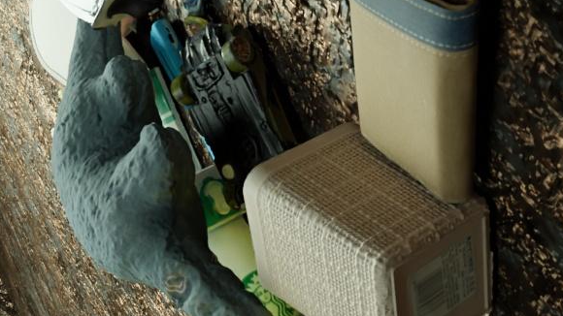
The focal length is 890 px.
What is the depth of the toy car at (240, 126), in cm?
63.0
